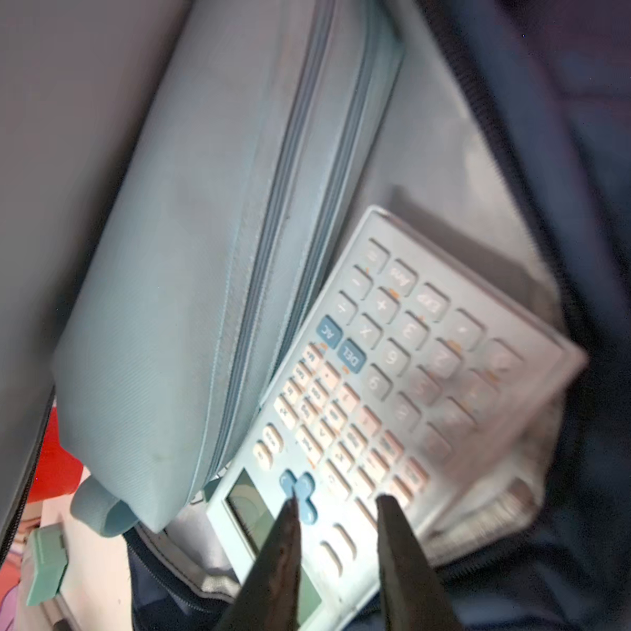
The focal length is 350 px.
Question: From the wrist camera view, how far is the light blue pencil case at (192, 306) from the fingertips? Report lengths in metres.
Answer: Around 0.087 m to the light blue pencil case at (192, 306).

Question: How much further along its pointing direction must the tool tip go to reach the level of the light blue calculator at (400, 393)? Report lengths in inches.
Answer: Roughly 1.5 in ahead of the tips.

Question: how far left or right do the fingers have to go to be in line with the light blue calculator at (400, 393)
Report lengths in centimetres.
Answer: That's 1.8 cm right.

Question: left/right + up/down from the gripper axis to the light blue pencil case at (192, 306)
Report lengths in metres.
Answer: In the gripper's own frame, pointing the fingers straight at the light blue pencil case at (192, 306) calls for a shift of 0.058 m left and 0.032 m up.

